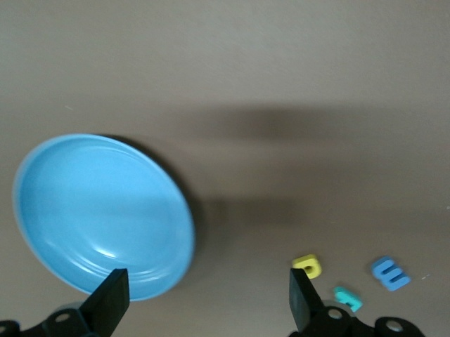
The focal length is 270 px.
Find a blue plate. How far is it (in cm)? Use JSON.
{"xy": [102, 210], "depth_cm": 30.5}
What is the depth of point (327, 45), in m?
0.225
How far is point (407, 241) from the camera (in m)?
0.273
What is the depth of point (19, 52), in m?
0.261
